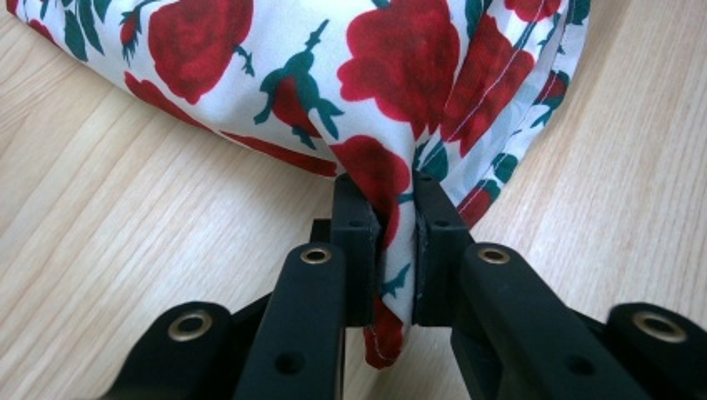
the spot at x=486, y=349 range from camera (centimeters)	7
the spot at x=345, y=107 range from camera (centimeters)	8
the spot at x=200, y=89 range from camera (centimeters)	10
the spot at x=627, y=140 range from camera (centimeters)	12
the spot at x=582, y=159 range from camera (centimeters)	12
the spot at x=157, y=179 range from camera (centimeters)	12
